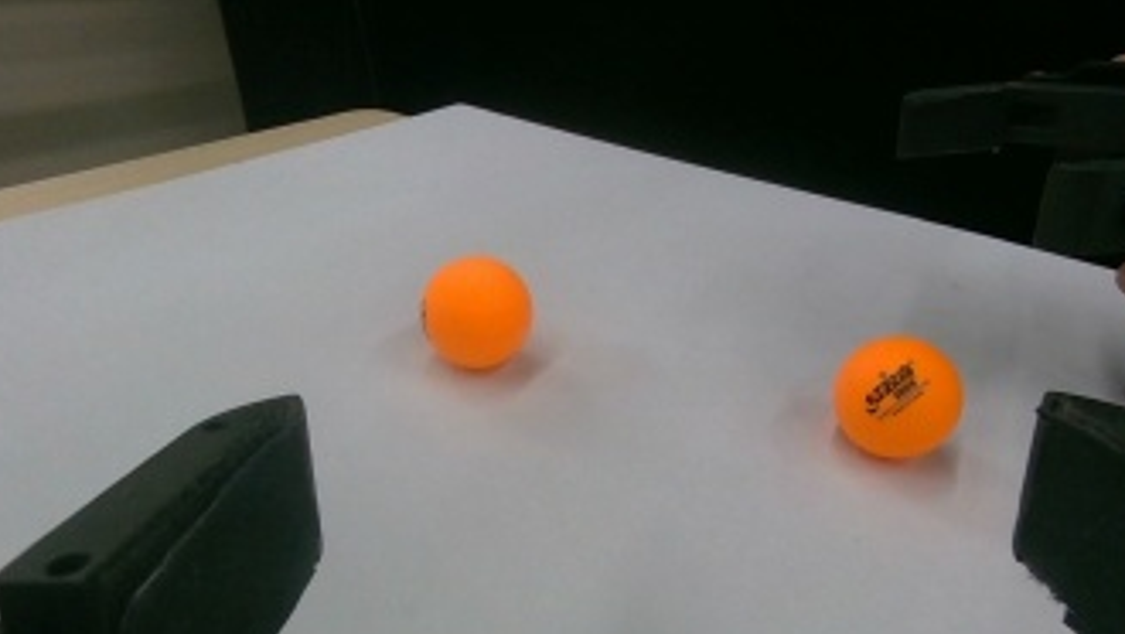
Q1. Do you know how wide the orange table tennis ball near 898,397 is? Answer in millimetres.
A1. About 38 mm.

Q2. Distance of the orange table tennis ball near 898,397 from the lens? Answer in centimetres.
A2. 23 cm from the camera.

